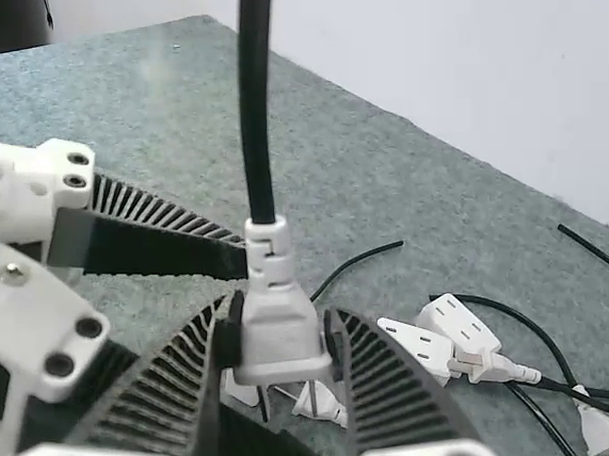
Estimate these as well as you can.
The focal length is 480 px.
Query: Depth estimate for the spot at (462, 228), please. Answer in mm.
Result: 417 mm.
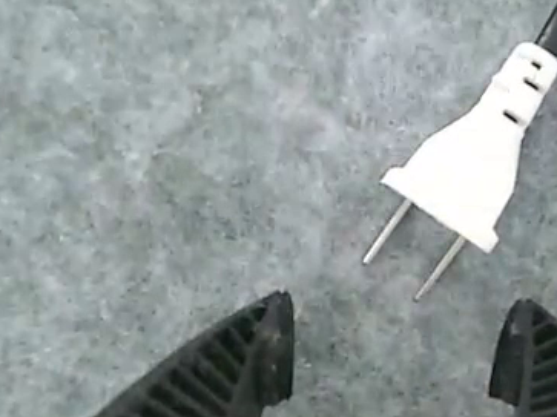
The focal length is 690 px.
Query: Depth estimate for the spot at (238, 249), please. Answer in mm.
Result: 130 mm.
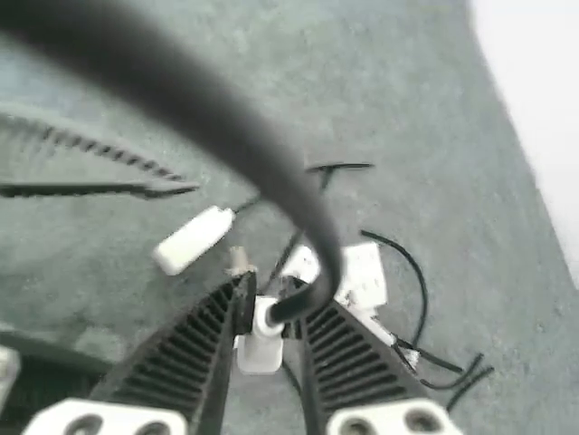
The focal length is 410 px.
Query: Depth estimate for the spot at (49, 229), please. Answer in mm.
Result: 257 mm.
